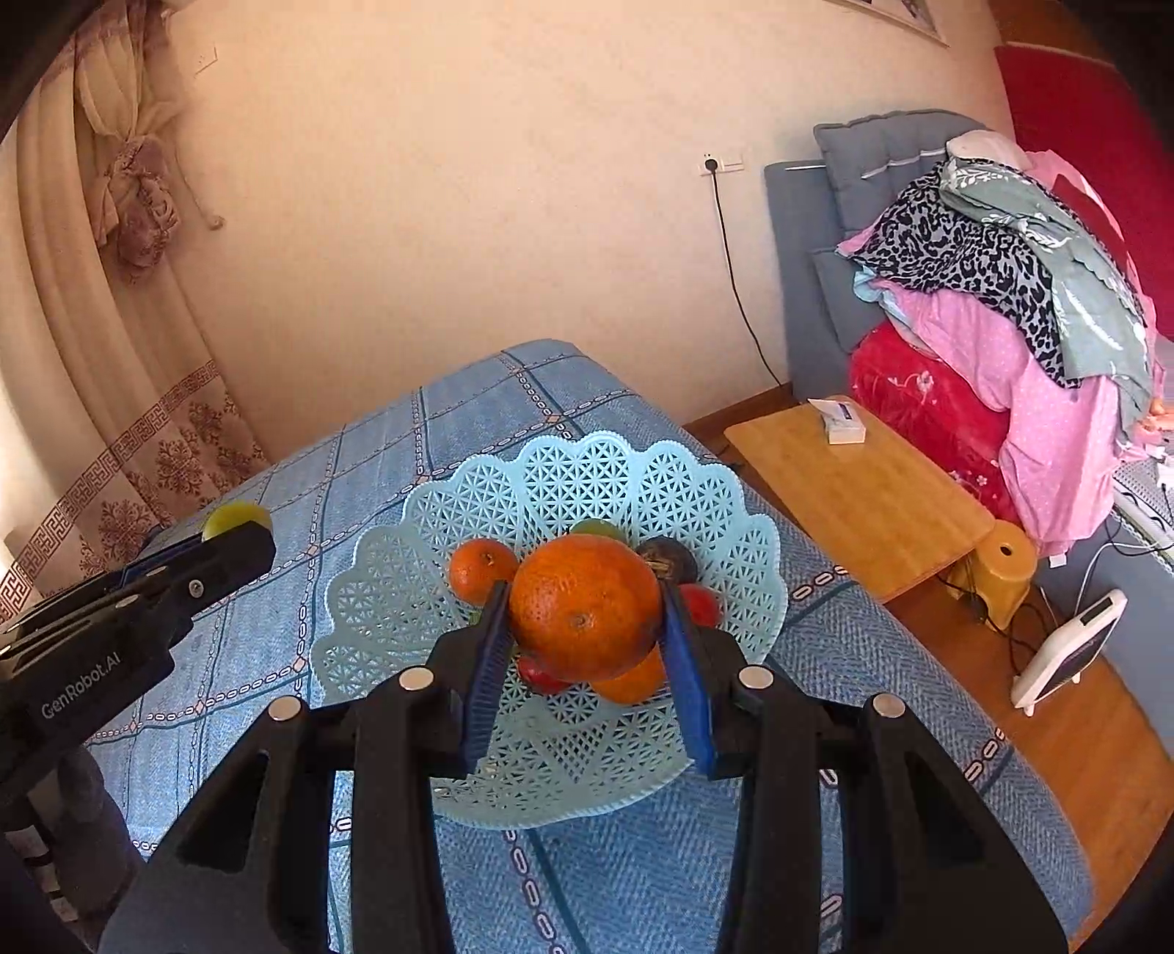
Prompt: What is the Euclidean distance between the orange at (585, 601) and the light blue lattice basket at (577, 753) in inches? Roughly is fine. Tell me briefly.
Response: Just about 4 inches.

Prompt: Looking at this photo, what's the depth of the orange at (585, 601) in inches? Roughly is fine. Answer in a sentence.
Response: Its depth is about 4 inches.

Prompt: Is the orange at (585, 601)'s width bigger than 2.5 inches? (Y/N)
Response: N

